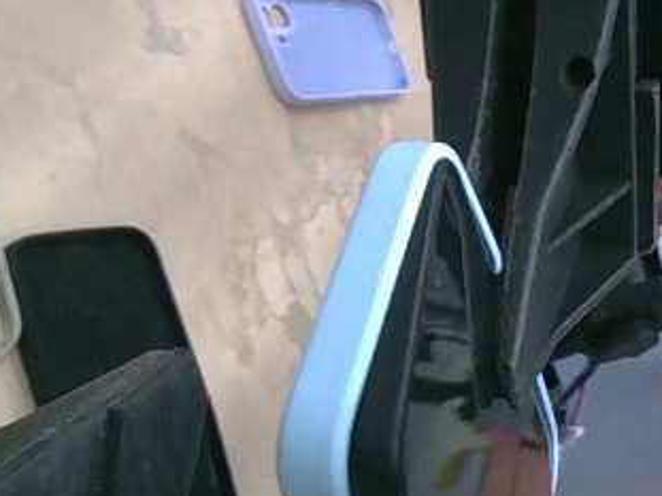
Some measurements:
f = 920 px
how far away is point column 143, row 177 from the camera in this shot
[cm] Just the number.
45.6
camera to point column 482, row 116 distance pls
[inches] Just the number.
9.0
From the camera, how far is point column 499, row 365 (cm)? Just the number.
20.5
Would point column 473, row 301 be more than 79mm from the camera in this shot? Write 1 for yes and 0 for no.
1
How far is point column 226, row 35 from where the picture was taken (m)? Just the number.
0.542
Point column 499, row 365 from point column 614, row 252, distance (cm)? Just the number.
6.7
